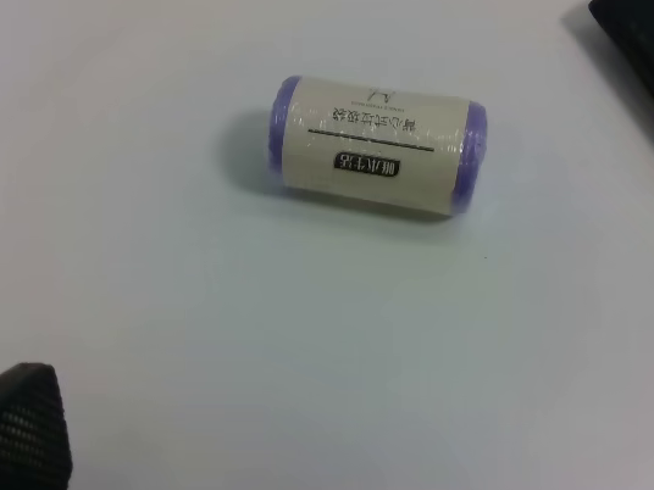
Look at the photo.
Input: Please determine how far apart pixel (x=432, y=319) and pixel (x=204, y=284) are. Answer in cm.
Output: About 12.6 centimeters
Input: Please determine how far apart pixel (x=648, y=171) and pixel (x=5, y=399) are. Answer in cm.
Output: About 42.1 centimeters
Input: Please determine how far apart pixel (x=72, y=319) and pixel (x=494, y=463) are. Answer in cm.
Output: About 23.0 centimeters
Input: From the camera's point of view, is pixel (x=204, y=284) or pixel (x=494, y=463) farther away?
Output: Pixel (x=204, y=284)
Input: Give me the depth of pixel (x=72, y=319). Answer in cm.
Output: About 40.4 centimeters
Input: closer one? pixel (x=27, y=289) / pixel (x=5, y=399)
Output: Pixel (x=5, y=399)
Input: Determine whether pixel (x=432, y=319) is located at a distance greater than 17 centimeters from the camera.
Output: Yes
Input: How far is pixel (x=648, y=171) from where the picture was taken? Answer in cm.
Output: About 44.5 centimeters
